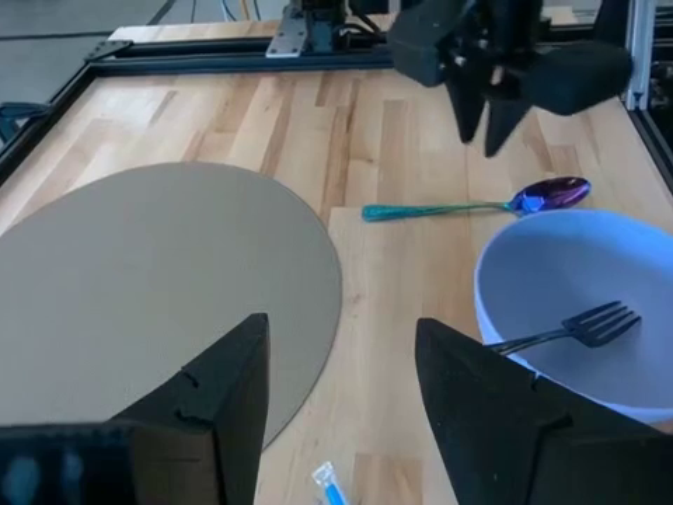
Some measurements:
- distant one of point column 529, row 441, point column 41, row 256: point column 41, row 256
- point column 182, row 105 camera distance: 60.6cm
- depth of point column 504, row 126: 36.3cm
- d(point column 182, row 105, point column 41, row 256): 28.0cm
